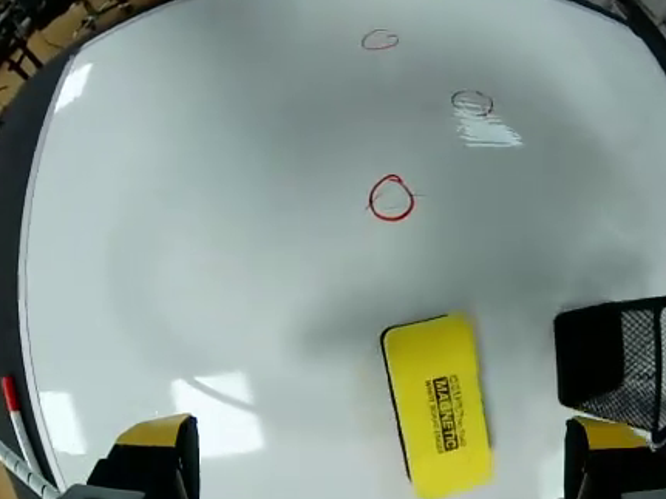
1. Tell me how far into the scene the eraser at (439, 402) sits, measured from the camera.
roughly 6.2 inches
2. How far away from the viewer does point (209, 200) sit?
roughly 8.4 inches
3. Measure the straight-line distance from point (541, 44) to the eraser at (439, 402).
roughly 14.6 inches
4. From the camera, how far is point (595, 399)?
roughly 5.6 inches
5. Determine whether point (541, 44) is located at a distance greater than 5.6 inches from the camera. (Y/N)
Y
